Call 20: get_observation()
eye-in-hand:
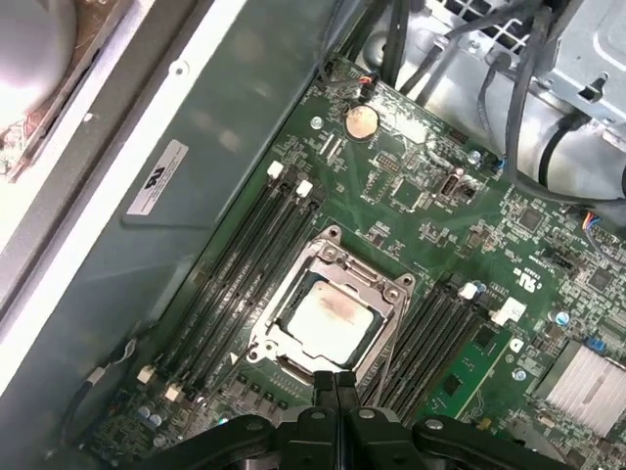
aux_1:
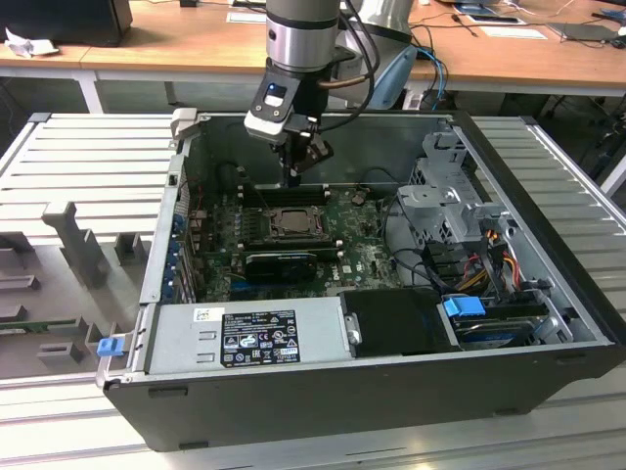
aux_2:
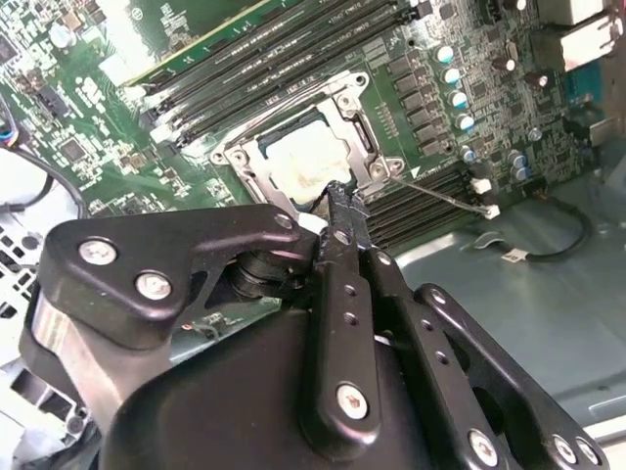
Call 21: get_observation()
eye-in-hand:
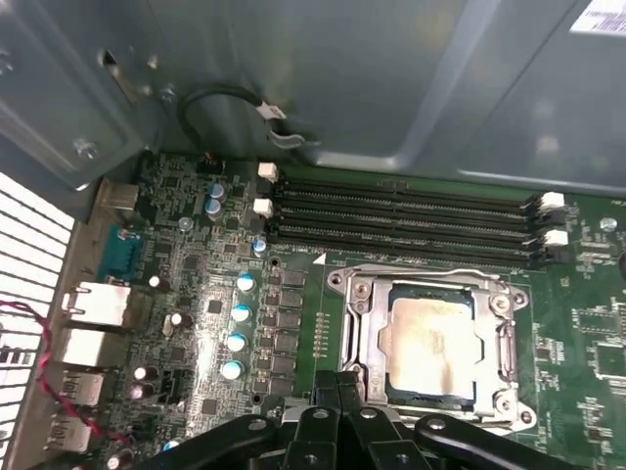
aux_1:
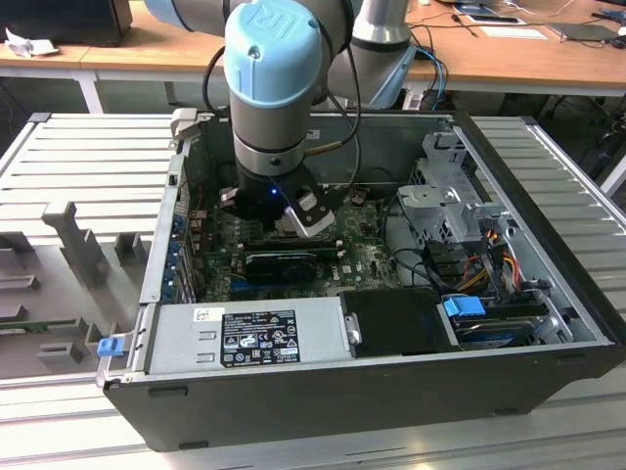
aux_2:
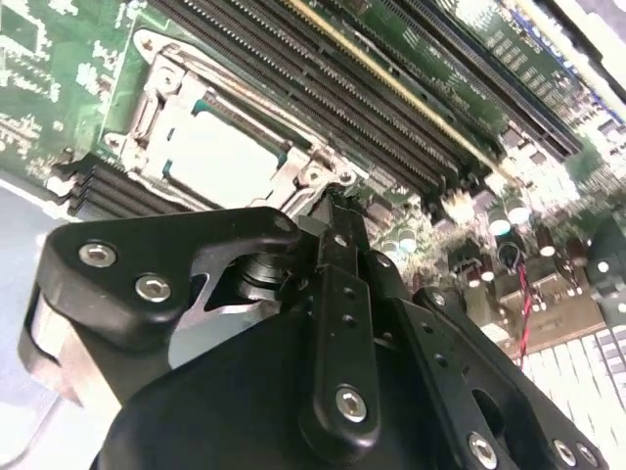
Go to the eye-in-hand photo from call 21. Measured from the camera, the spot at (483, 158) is 20 centimetres away.
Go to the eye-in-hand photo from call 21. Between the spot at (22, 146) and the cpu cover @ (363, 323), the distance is 15 centimetres.
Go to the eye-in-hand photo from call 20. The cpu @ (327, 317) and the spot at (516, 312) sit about 12 centimetres from each other.
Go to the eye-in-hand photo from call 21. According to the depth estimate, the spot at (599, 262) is 20 centimetres from the camera.
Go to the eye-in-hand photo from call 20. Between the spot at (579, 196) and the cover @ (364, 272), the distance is 15 centimetres.
